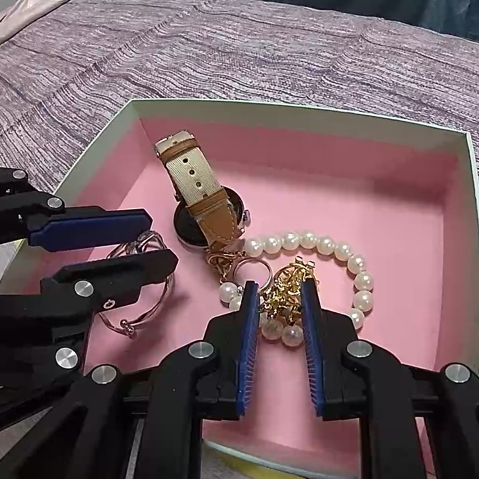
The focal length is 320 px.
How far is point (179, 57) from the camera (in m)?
0.28
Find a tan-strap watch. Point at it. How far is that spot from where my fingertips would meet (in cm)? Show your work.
Where the fingertips would meet: pixel (284, 295), depth: about 12.9 cm
Tan-strap watch: pixel (179, 152), depth: about 12.8 cm
Forward = object depth - fingertip depth = 12.8 - 12.9 = -0.1 cm
Right of the fingertips: about -4.4 cm
Down from the fingertips: about -5.9 cm
Distance = sqrt(forward^2 + right^2 + down^2) = sqrt((-0.1)^2 + (-4.4)^2 + (-5.9)^2) = 7.4 cm
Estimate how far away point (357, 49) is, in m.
0.27
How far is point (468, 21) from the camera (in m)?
0.71
